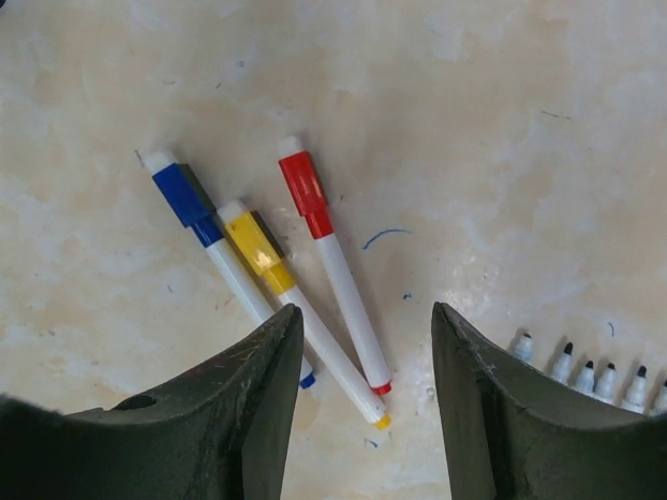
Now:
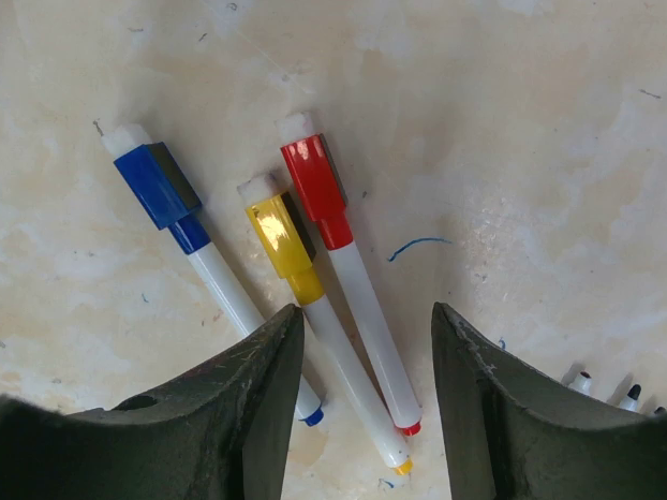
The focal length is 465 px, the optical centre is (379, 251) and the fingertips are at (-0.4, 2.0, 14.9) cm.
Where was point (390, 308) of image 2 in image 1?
[365, 287]
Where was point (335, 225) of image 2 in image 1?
[319, 220]
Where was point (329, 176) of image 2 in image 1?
[315, 182]
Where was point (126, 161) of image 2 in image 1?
[161, 176]
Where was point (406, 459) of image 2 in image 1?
[384, 414]
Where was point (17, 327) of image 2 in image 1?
[65, 317]
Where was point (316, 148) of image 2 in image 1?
[305, 161]
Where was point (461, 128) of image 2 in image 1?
[412, 144]
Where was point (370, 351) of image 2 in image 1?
[348, 323]
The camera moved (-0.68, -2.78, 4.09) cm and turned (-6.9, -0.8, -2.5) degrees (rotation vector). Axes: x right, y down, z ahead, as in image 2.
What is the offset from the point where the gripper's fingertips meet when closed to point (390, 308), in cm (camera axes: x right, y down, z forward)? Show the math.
Match in image 1: (365, 287)
Lens distortion: small
Without the rotation = (365, 287) rotated by (6.9, 0.8, 2.5) degrees = (371, 230)
Disparity in y = 230 - 308 = -78 px
Pixels from centre = 230 - 251 = -21 px
Depth = (focal length × move down - pixels from centre × move ahead) / disparity = (465 × (-2.78) - (-21) × 4.09) / (-78) = (-1292.7 - (-85.89)) / (-78) = -1206.81 / (-78) = 15.5 cm
Right of the camera = (x - centre x) × depth / focal length = (390 - 379) × 15.5 / 465 = 0.4 cm
Down from the camera = (y - centre y) × depth / focal length = (308 - 251) × 15.5 / 465 = 1.9 cm
From the fingertips = (right, down, depth) - fingertips = (0.4, 1.9, 15.5) - (-0.4, 2.0, 14.9) = (0.8, -0.1, 0.6) cm
Between the fingers? yes
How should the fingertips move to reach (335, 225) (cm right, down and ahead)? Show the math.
Match in image 1: (319, 220)
Lens distortion: small
Without the rotation = (319, 220) rotated by (6.9, 0.8, 2.5) degrees = (327, 161)
Disparity in y = 161 - 225 = -64 px
Pixels from centre = 161 - 251 = -90 px
Depth = (focal length × move down - pixels from centre × move ahead) / disparity = (465 × (-2.78) - (-90) × 4.09) / (-64) = (-1292.7 - (-368.1)) / (-64) = -924.6 / (-64) = 14.4 cm
Right of the camera = (x - centre x) × depth / focal length = (335 - 379) × 14.4 / 465 = -1.4 cm
Down from the camera = (y - centre y) × depth / focal length = (225 - 251) × 14.4 / 465 = -0.8 cm
From the fingertips = (right, down, depth) - fingertips = (-1.4, -0.8, 14.4) - (-0.4, 2.0, 14.9) = (-1.0, -2.8, -0.5) cm
Between the fingers? no
